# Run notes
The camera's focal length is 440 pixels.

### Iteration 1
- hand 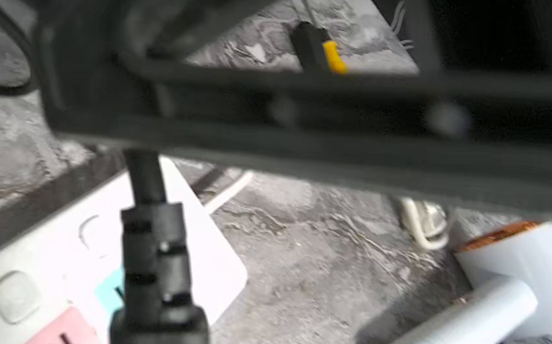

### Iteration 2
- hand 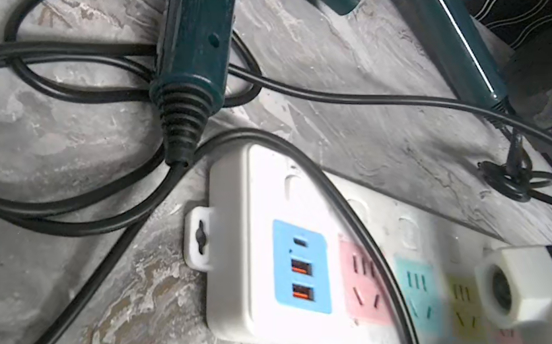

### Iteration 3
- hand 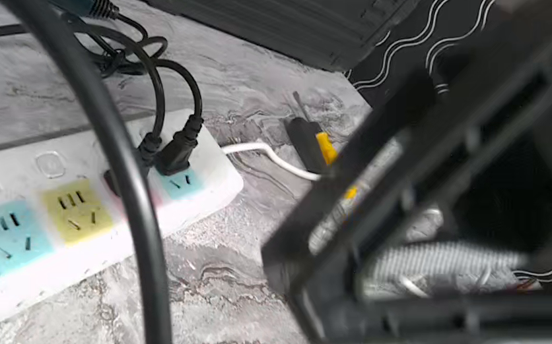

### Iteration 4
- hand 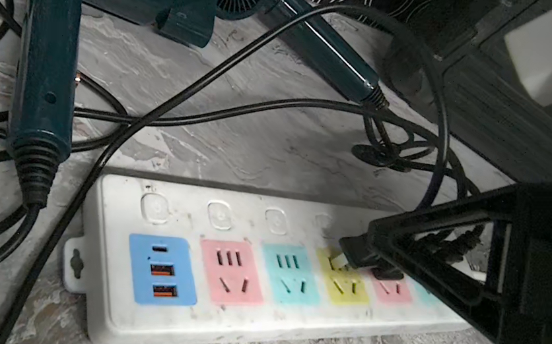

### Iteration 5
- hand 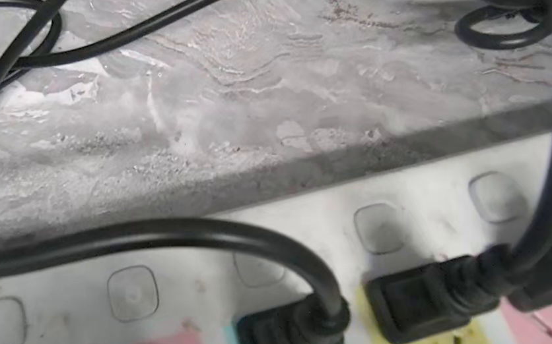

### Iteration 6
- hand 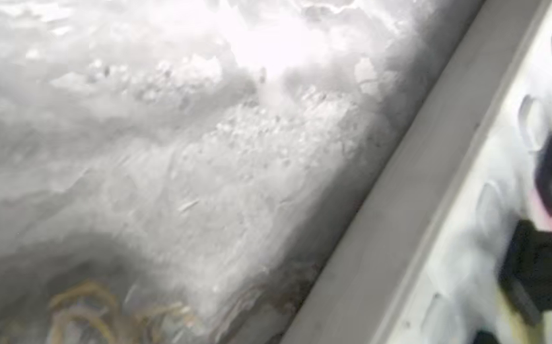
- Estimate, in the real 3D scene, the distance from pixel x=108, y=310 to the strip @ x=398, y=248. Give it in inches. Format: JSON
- {"answer_in": 3.2}
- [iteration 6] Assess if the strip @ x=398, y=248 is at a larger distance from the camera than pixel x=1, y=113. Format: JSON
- {"answer": true}
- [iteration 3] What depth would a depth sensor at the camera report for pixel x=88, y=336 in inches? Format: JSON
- {"answer_in": 8.9}
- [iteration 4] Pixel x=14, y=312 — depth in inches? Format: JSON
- {"answer_in": 7.1}
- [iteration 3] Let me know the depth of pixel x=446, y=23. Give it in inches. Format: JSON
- {"answer_in": 26.7}
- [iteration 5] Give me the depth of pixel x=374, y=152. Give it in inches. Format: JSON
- {"answer_in": 8.1}
